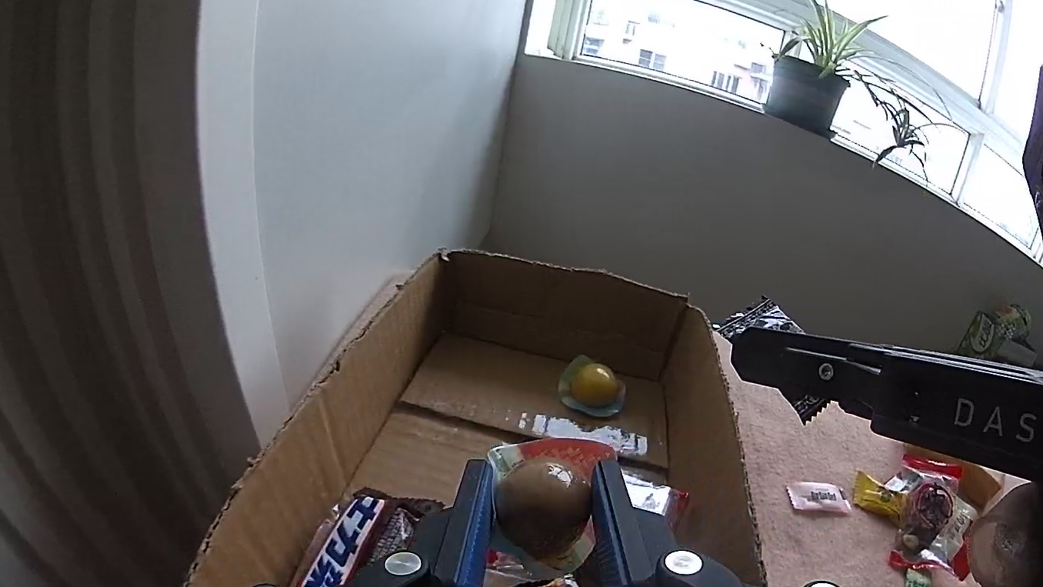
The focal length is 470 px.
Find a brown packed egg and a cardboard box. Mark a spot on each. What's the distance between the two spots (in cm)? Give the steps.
Brown packed egg: at (541, 498), depth ~ 10.8 cm
Cardboard box: at (451, 372), depth ~ 28.0 cm
Offset across the image ~ 5.9 cm
Depth offset = 28.0 - 10.8 = 17.2 cm
Total distance = sqrt(offset across the image**2 + depth offset**2) = sqrt(5.9**2 + 17.2**2) = 18.2 cm
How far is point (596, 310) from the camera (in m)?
0.296
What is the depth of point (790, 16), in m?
1.066
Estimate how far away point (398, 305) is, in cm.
23.6
